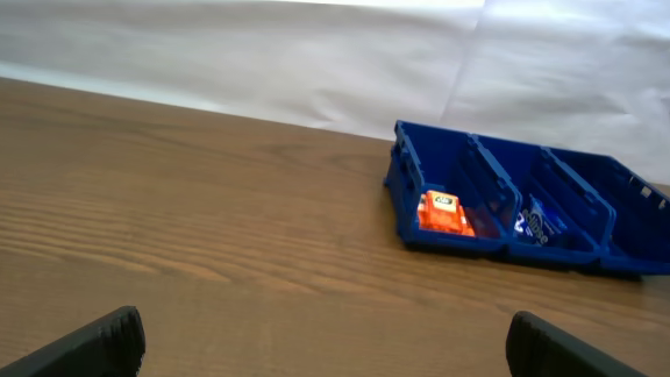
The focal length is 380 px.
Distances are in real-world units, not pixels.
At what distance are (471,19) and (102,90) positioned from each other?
0.56 m

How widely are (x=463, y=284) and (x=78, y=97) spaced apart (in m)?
0.59

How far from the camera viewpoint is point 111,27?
0.53 meters

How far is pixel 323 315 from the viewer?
30.0 centimetres

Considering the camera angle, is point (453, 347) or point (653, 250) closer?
point (453, 347)

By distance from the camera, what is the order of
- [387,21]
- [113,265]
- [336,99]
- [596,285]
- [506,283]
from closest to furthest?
1. [113,265]
2. [506,283]
3. [596,285]
4. [387,21]
5. [336,99]

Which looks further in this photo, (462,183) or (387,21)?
(387,21)

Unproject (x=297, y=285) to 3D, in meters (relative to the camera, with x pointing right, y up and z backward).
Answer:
(-0.033, -0.084, -0.323)

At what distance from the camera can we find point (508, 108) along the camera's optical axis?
59.5 cm

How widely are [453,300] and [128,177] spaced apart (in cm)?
35.9

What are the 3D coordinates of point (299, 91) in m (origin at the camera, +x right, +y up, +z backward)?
(-0.055, 0.147, -0.574)

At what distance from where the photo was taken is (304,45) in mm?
539

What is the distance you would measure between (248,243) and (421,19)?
383 mm

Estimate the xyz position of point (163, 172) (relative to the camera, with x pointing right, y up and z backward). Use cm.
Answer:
(-19.8, 1.8, -42.5)

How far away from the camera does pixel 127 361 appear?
0.09 m

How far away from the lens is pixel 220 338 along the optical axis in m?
0.27

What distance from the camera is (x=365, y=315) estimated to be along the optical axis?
12.16 inches

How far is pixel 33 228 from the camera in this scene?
1.035ft

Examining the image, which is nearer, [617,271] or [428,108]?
[617,271]

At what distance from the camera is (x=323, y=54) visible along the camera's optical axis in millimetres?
545

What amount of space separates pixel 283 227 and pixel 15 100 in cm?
44.2

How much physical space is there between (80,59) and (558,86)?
71.8 centimetres

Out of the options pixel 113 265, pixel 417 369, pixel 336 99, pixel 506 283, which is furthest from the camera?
pixel 336 99
